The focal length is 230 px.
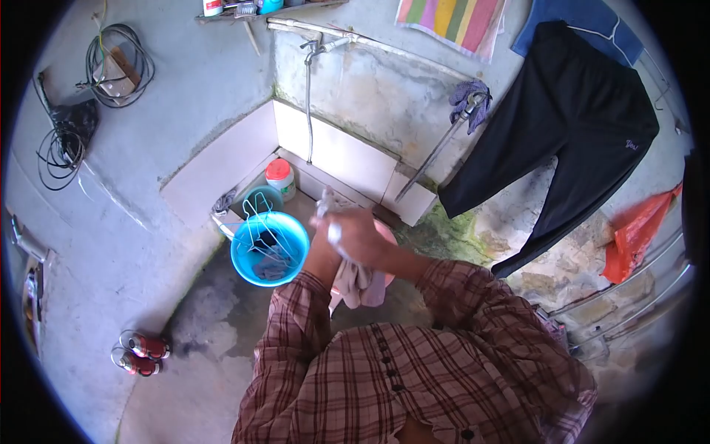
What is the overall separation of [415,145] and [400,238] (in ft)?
2.381

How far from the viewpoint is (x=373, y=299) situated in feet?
2.323

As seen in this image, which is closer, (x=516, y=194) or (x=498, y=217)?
(x=516, y=194)

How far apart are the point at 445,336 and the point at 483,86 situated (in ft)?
2.172

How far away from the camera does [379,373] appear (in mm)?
239

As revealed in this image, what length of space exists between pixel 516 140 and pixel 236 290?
1627mm

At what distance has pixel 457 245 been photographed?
119.0 centimetres

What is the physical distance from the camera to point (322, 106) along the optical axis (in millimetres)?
1055

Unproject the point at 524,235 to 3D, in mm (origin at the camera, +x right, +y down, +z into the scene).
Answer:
(801, 126, 841)

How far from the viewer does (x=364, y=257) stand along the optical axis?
13.74 inches

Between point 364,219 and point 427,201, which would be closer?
point 364,219

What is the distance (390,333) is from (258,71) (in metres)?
1.258

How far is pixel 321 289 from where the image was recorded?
0.354m

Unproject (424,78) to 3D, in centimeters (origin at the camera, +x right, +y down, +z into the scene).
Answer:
(25.9, -47.5, 70.8)

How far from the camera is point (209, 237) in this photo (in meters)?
1.224

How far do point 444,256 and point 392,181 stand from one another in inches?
24.06

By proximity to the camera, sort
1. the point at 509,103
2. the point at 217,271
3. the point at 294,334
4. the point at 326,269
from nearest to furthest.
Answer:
the point at 294,334 → the point at 326,269 → the point at 509,103 → the point at 217,271

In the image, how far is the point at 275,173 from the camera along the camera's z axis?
1304mm

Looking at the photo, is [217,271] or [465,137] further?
[217,271]

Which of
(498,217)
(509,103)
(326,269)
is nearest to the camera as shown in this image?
(326,269)

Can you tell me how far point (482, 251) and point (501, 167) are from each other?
0.600 metres

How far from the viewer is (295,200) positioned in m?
1.552

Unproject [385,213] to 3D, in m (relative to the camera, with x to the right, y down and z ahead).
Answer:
(0.185, 0.027, 1.318)
